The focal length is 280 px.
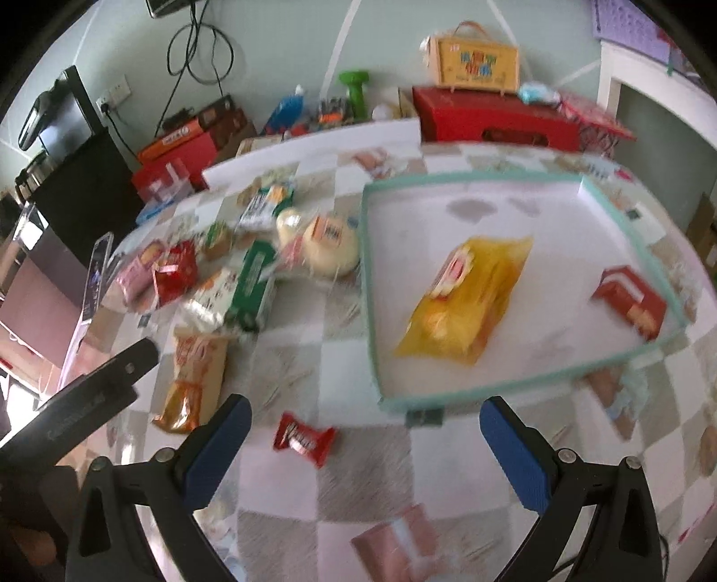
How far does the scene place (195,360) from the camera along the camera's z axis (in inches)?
6.97

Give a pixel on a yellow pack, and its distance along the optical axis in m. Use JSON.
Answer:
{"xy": [468, 297], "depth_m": 0.153}

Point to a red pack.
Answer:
[632, 302]

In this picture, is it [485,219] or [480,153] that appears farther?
[480,153]

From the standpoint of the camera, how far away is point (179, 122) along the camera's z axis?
0.432 meters

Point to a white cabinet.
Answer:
[663,93]

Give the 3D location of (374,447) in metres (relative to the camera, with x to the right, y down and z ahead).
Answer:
(0.007, 0.084, 0.163)

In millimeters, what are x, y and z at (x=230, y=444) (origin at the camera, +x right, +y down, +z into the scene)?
(-48, 47, 84)

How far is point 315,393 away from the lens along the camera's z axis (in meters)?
0.190

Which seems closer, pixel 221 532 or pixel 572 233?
pixel 221 532

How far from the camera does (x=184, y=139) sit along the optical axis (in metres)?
0.442

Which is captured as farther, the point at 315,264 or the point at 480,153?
the point at 480,153

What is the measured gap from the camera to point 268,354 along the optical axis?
21.4 cm

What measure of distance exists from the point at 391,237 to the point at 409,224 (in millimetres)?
26

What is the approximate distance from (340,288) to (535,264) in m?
0.178

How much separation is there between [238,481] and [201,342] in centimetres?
11.1

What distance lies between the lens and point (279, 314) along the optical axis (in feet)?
0.767

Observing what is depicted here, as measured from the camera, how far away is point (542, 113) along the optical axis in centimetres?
35.4

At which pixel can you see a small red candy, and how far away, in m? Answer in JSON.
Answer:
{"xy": [302, 439], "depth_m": 0.157}

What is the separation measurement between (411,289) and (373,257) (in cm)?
5.1

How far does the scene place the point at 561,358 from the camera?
0.535ft
